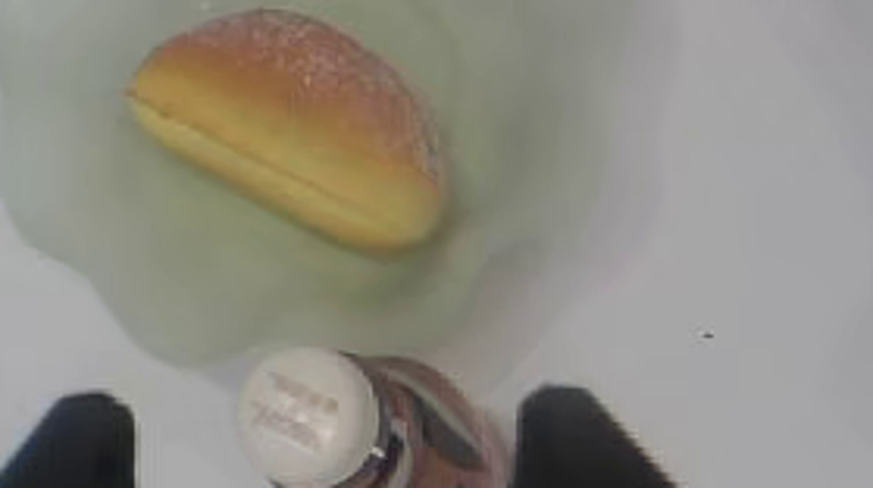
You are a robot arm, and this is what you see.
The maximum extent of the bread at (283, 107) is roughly 4.1 in.
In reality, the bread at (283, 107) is 2.4 in wide.
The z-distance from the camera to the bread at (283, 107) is 19.2 in.
